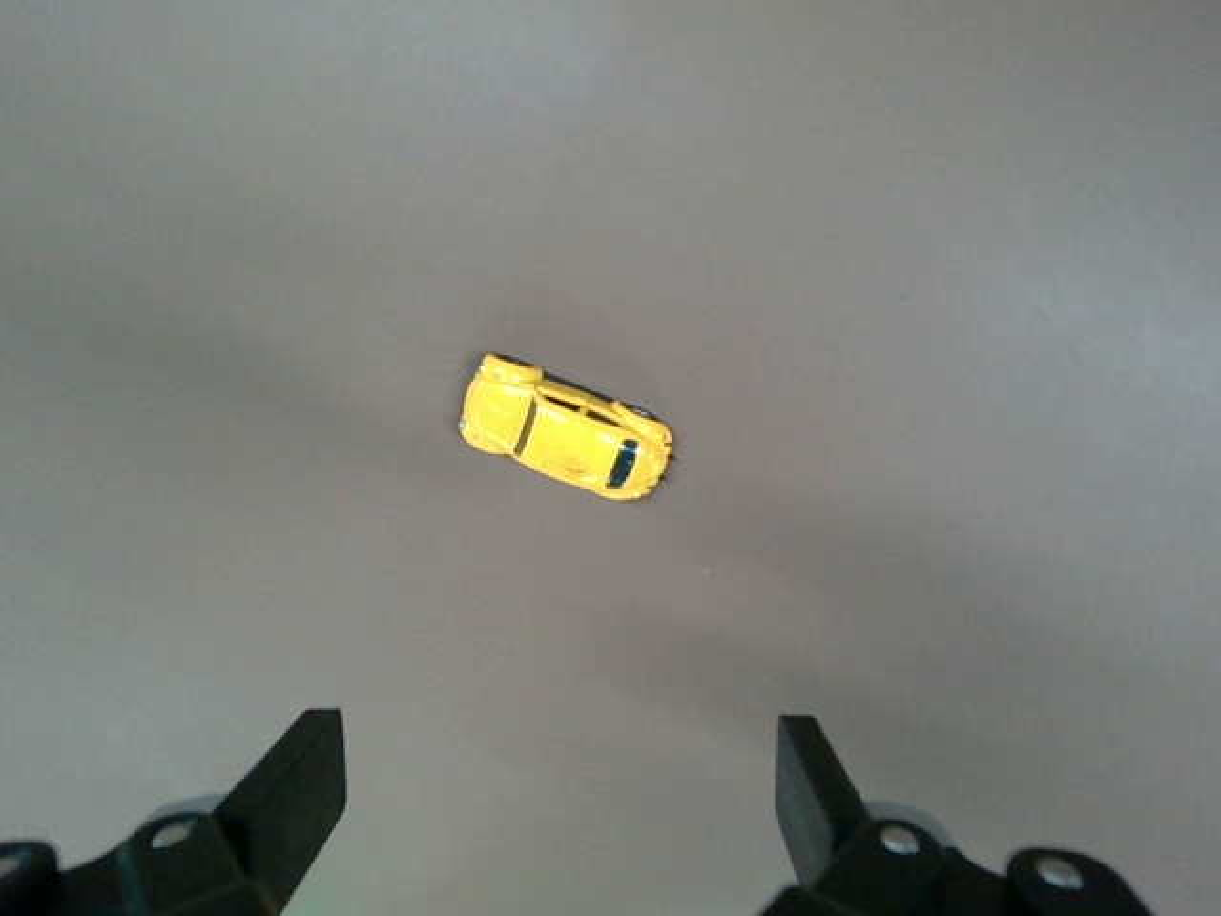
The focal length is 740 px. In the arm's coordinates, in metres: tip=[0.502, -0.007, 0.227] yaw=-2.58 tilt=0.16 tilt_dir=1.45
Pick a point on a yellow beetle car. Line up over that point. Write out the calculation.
Yellow beetle car: at (600, 443)
Going straight down, the gripper lands at: (630, 483)
Gap right in the image ~ -0.014 m
Gap up in the image ~ 0.021 m
Image right, in the arm's axes = (cos(yaw), sin(yaw)) = (cos(-2.58), sin(-2.58)) = (-0.846, -0.533)
Image up, in the arm's axes = (-sin(yaw), cos(yaw)) = (0.533, -0.846)
Move = gap right * image right + gap up * image up = -0.014 * (-0.846, -0.533) + 0.021 * (0.533, -0.846) = (0.023, -0.010) m
Goal = tip + move = (0.502, -0.007) + (0.023, -0.010) = (0.525, -0.017) m
Length of the move = sqrt(0.023**2 + (-0.010)**2) = 0.025 m
Lined up before moving (within 0.02 m)? 0.025 >= 0.02, so no
